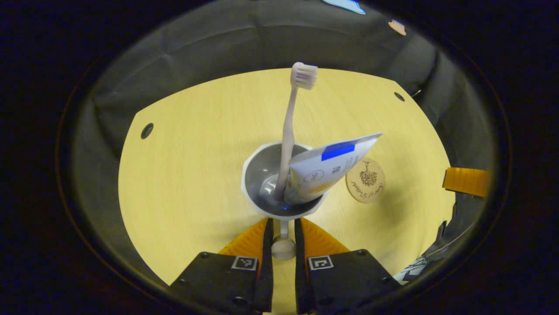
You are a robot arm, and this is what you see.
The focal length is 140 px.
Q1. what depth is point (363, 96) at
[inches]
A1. 13.1 in

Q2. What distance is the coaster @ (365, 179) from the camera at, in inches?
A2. 9.1 in

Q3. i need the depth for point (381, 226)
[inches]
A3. 7.5 in

